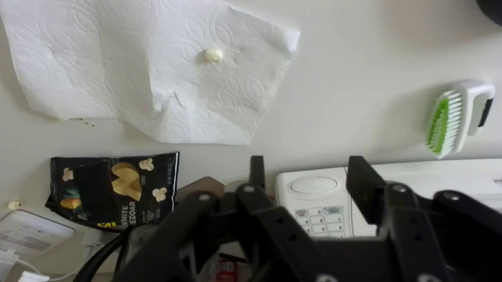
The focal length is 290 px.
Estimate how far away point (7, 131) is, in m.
0.38
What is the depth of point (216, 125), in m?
0.37
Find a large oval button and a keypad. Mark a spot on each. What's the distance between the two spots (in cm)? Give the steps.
Large oval button: pixel (313, 185), depth ≈ 40.4 cm
Keypad: pixel (319, 221), depth ≈ 37.3 cm
Offset across the image ≈ 4.2 cm
Depth offset = 40.4 - 37.3 = 3.1 cm
Distance = sqrt(offset across the image^2 + depth offset^2) = sqrt(4.2^2 + 3.1^2) = 5.2 cm
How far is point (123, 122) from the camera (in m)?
0.37
